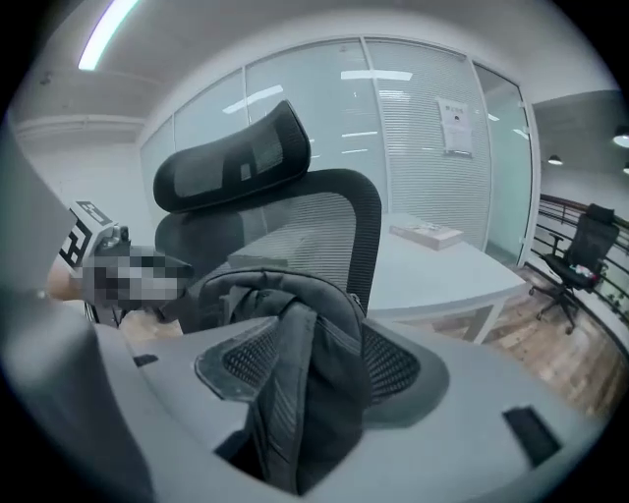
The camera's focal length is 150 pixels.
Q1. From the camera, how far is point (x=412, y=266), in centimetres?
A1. About 36.4cm.

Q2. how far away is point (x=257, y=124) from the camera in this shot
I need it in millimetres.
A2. 223mm or so.

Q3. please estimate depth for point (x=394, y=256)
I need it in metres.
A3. Roughly 0.434m.

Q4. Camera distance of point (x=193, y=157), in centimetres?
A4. Somewhere near 23.8cm.

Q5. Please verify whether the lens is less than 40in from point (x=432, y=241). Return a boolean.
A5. True

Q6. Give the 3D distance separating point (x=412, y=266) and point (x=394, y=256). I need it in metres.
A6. Looks like 0.076m.

